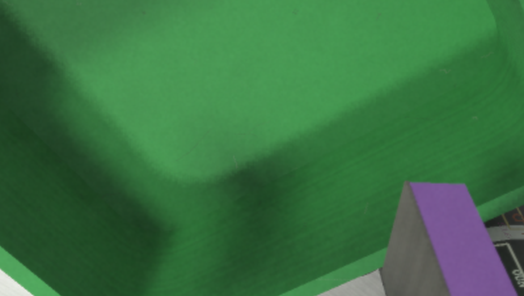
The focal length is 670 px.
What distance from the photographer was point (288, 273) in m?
0.181

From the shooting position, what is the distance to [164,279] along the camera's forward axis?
20.5 centimetres

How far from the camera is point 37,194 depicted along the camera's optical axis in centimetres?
18.3

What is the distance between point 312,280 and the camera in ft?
0.572

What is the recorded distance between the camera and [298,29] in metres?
0.181

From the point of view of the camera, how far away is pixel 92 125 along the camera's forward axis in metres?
0.195

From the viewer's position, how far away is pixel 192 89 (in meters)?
0.190

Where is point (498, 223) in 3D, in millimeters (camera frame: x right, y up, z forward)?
(59, -19, 172)

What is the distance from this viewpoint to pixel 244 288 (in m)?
0.186

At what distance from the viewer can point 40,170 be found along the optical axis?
0.620 ft
